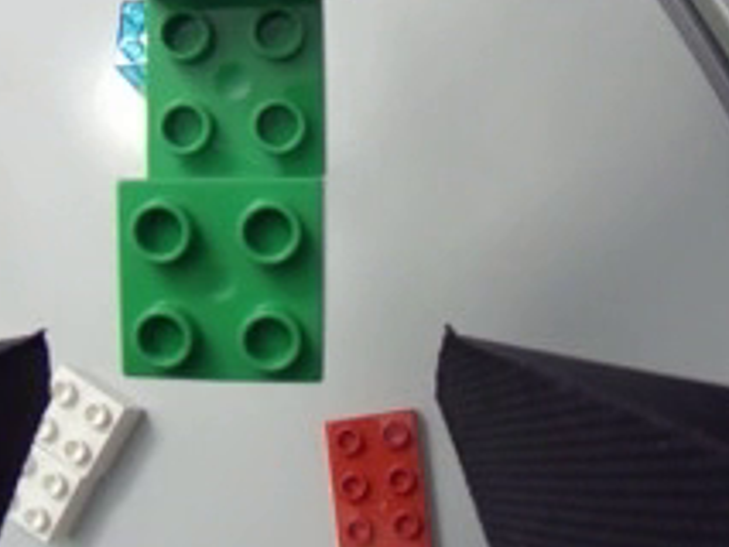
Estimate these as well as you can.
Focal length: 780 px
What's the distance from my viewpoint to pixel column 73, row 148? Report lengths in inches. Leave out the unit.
12.1
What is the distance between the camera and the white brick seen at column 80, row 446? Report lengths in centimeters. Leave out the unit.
26.1
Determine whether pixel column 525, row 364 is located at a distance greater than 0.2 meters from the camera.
No.
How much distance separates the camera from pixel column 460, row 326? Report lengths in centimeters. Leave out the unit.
27.8
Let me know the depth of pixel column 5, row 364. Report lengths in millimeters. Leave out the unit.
96
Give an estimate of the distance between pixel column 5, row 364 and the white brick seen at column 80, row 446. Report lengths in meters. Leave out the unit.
0.180
